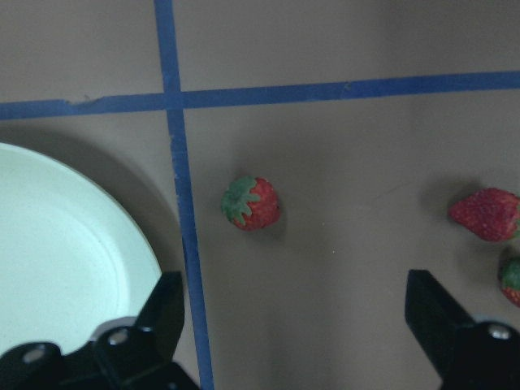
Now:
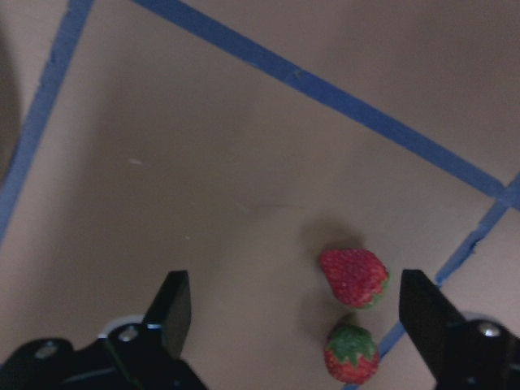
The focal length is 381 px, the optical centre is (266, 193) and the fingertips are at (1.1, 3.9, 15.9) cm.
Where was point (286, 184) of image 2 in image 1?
[387, 171]
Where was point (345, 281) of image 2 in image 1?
[484, 222]
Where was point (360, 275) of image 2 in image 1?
[494, 210]
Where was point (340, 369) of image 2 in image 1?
out of view
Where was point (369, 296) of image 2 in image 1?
[513, 224]
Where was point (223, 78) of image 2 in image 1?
[295, 122]
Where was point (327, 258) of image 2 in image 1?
[457, 211]
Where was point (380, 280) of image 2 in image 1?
[515, 206]
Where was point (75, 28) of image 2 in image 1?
[181, 145]
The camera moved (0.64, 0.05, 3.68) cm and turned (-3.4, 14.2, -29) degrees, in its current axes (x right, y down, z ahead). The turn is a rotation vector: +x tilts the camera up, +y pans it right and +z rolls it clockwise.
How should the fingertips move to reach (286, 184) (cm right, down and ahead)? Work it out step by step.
Same point in image 1: (387, 171)
Lens distortion: small
Without the rotation = (387, 171) rotated by (3.4, -14.2, 29) degrees = (294, 187)
Parallax in x = 294 - 286 = 8 px, too small to triangulate
Estimated depth: about 20.0 cm
Right of the camera = (x - centre x) * depth / focal length = (286 - 266) * 20.0 / 381 = 1.0 cm
Down from the camera = (y - centre y) * depth / focal length = (184 - 193) * 20.0 / 381 = -0.5 cm
Offset = (right, down, depth) - fingertips = (1.0, -0.5, 20.0) - (1.1, 3.9, 15.9) = (-0.1, -4.4, 4.1) cm
Would the fingertips close on that exact spot? no
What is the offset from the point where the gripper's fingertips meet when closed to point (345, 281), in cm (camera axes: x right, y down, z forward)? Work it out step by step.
Same point in image 1: (484, 222)
Lens distortion: small
Without the rotation = (484, 222) rotated by (3.4, -14.2, 29) degrees = (344, 268)
Parallax in y = 268 - 281 = -13 px
Pixels from centre = 268 - 193 = 75 px
Depth = (focal length * move down - pixels from centre * move ahead) / parallax = (381 * 0.05 - 75 * 3.68) / (-13) = (19.05 - 276) / (-13) = -256.95 / (-13) = 19.8 cm
Right of the camera = (x - centre x) * depth / focal length = (345 - 266) * 19.8 / 381 = 4.1 cm
Down from the camera = (y - centre y) * depth / focal length = (281 - 193) * 19.8 / 381 = 4.6 cm
Offset = (right, down, depth) - fingertips = (4.1, 4.6, 19.8) - (1.1, 3.9, 15.9) = (3.0, 0.7, 3.9) cm
Would the fingertips close on that exact spot? no
